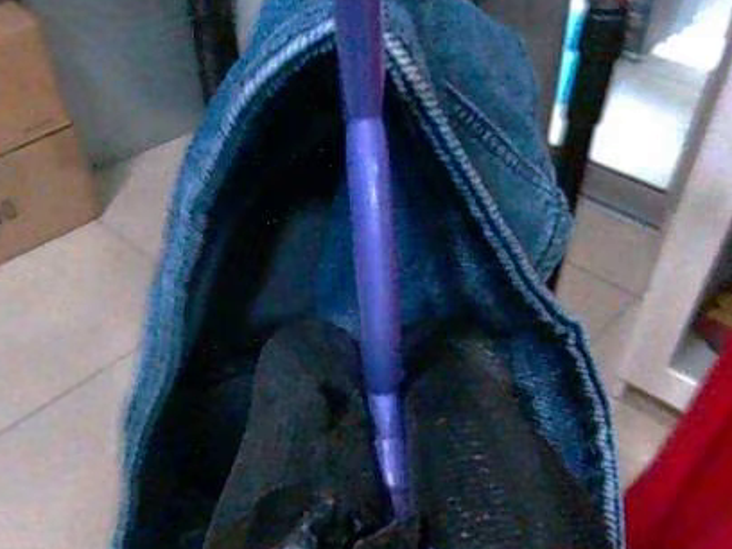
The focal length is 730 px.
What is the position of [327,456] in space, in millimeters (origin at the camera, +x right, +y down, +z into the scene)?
(-4, 17, 69)

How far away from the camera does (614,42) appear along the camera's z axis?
424mm

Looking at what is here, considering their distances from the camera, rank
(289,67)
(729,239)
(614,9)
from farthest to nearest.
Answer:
(729,239) → (614,9) → (289,67)

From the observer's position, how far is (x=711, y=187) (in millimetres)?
832

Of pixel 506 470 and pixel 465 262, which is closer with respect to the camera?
pixel 506 470

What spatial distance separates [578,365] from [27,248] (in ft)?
4.510

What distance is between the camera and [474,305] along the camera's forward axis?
10.0 centimetres

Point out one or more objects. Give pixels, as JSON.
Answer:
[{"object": "purple hanger", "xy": [366, 149]}]

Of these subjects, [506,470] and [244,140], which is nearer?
[506,470]

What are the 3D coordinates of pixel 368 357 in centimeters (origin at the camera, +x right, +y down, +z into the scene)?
(0.0, 1.0, 8.3)

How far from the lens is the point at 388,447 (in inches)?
2.99

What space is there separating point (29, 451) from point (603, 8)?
0.931m

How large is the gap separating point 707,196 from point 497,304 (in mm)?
835

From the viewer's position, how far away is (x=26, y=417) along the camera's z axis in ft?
3.400

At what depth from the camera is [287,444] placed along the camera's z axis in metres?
0.069

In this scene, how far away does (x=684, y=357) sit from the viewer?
994 millimetres

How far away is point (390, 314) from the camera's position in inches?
3.27

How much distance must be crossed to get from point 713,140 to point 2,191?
3.583ft
